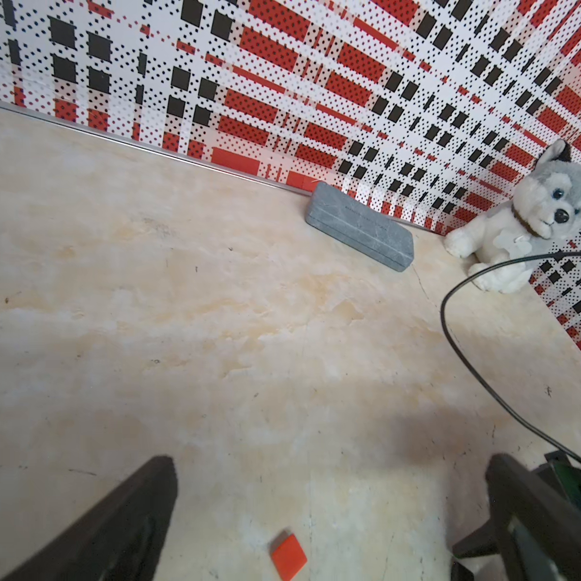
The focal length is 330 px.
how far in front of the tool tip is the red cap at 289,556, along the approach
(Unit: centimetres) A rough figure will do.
About 5 centimetres along the axis.
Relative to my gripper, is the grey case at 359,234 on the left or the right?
Looks like right.
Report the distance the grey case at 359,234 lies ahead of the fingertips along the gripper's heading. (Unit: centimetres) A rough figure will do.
That'd be 36 centimetres.
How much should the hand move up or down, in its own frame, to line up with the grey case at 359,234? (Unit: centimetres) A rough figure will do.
Go 5 centimetres down.
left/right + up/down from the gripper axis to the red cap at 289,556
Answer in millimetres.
Go 25 millimetres to the left and 143 millimetres down.
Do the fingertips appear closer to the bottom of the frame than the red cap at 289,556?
No.
